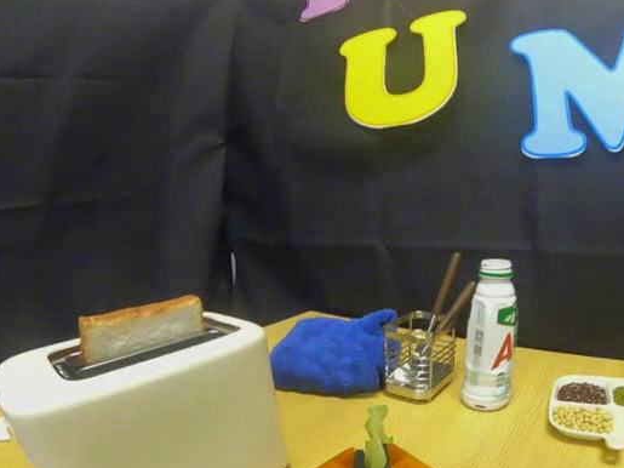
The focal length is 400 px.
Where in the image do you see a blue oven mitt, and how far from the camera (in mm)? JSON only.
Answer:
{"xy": [332, 352], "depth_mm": 496}

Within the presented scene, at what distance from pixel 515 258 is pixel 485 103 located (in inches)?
13.18

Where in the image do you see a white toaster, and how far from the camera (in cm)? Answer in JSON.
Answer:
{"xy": [148, 427], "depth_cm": 20.9}

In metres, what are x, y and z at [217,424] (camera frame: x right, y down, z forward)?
(-0.074, 0.152, 0.249)

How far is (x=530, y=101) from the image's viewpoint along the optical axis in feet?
1.95

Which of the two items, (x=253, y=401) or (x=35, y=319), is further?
(x=35, y=319)

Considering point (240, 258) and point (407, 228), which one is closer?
point (407, 228)

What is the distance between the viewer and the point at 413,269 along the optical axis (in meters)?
0.75

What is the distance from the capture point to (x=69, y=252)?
932mm

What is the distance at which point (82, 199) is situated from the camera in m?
0.95

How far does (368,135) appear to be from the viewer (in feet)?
2.69

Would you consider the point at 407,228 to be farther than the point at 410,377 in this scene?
Yes

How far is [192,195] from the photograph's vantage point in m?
1.14

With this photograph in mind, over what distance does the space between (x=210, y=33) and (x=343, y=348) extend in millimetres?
1221

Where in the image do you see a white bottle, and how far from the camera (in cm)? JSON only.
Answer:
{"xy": [490, 335], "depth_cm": 39.7}

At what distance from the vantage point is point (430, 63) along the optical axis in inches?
28.30

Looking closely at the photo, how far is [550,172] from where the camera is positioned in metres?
0.57

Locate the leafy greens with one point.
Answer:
(377,437)

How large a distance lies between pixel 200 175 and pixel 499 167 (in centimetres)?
84.3

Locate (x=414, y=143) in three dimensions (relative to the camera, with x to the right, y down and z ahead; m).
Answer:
(0.195, -0.210, 0.751)

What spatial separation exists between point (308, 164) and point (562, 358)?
0.72 meters
